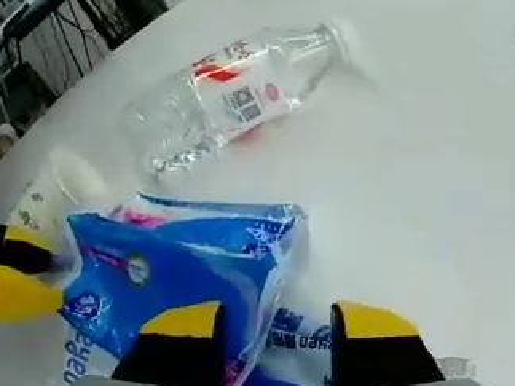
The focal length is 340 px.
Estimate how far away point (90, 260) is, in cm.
16.8
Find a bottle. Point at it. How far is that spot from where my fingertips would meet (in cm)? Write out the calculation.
Where the fingertips would meet: at (298, 291), depth ≈ 12.8 cm
Bottle: at (262, 75), depth ≈ 20.0 cm
Forward = object depth - fingertip depth = 20.0 - 12.8 = 7.2 cm
Right of the fingertips ≈ -1.6 cm
Down from the fingertips ≈ -10.3 cm
Total distance = sqrt(forward^2 + right^2 + down^2) = sqrt(7.2^2 + (-1.6)^2 + (-10.3)^2) = 12.7 cm
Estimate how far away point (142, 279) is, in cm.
15.7
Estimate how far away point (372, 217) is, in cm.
16.8
